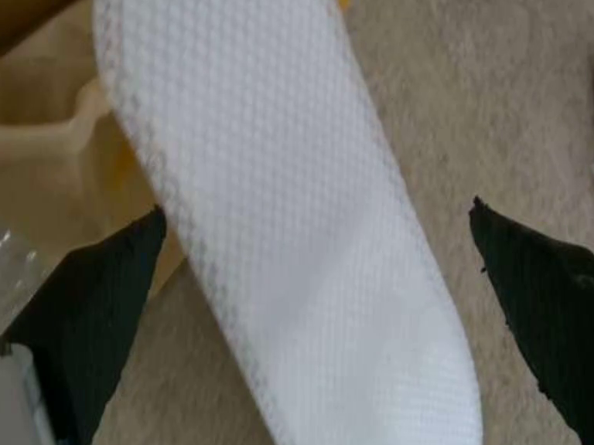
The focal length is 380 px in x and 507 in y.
Between the flat white slipper @ (282, 175) and the point at (469, 267), the more distant from the lens is the point at (469, 267).
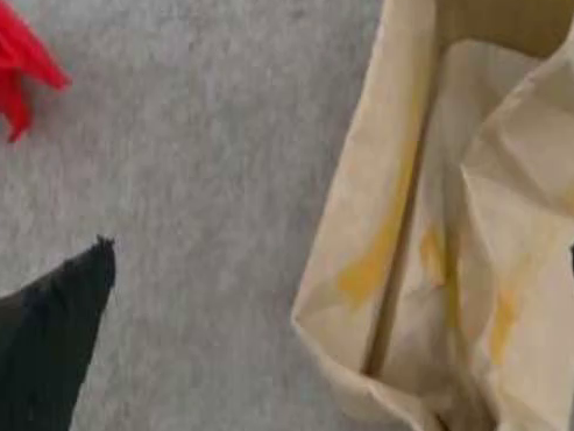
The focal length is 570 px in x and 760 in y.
Between the point at (61, 4) and the point at (472, 211), the more distant from the lens is the point at (61, 4).
